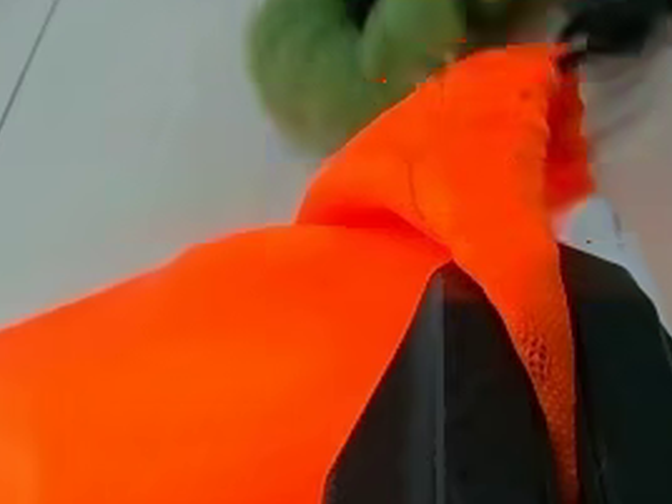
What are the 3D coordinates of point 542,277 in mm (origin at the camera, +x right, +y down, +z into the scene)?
(17, 2, 80)

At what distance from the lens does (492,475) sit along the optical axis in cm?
6.6

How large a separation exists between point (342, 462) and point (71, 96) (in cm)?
27.8

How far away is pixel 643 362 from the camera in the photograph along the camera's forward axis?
72mm

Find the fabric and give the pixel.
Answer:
[129, 427]

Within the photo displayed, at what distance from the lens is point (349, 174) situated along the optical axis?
0.126 metres

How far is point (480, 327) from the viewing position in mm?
76

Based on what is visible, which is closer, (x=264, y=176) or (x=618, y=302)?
(x=618, y=302)

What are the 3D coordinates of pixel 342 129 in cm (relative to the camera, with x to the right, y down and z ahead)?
(0.2, -2.5, 20.0)

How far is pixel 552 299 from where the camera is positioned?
0.078 metres

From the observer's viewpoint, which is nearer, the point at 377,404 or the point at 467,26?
the point at 377,404

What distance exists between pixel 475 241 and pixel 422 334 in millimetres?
13

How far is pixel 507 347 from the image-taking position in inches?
2.93

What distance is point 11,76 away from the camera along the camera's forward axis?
0.371 meters

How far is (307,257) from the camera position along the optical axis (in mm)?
133

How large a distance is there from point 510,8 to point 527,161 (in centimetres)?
9.8

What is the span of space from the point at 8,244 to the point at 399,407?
250 millimetres

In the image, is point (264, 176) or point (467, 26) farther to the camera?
point (264, 176)
